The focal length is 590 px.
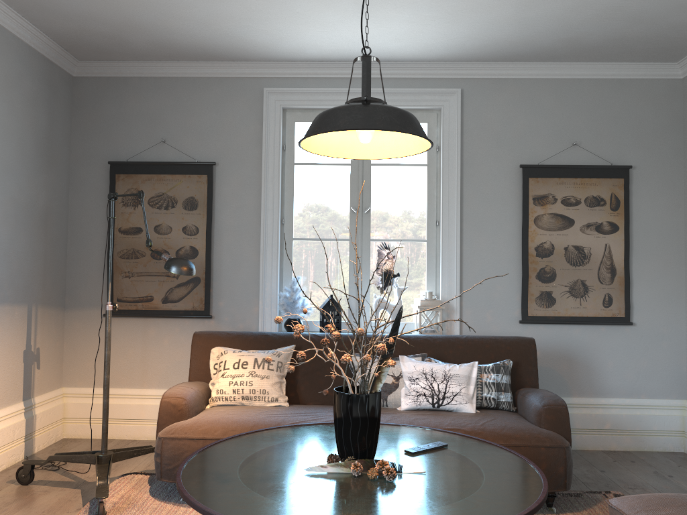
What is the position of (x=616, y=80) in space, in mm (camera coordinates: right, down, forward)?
(1982, -1258, 4313)

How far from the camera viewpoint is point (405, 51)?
13.4ft

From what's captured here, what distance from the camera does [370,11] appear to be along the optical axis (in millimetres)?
3482

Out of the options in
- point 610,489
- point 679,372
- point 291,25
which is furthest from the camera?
point 679,372

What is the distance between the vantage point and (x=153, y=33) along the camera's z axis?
384 cm

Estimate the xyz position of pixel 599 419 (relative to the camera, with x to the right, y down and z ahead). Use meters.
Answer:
(1.79, 1.16, 4.16)

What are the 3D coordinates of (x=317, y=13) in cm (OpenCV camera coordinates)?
(-15, -142, 352)

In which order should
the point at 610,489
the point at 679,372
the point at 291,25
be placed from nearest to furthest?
the point at 610,489, the point at 291,25, the point at 679,372

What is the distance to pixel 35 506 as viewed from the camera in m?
3.00

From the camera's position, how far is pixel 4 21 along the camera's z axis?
354cm

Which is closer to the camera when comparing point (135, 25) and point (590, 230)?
point (135, 25)

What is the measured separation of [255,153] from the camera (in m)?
4.37

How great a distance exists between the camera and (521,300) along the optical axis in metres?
4.24

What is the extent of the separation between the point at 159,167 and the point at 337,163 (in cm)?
130

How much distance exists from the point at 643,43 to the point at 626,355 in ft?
6.96

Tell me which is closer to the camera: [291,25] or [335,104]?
[291,25]

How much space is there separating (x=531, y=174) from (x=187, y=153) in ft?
8.21

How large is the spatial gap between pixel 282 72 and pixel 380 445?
2.92 meters

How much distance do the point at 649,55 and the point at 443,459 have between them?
10.8ft

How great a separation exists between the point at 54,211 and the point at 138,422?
1.61 meters

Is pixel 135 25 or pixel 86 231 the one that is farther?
pixel 86 231

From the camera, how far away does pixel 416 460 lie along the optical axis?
7.35 feet

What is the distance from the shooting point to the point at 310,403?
11.8 feet
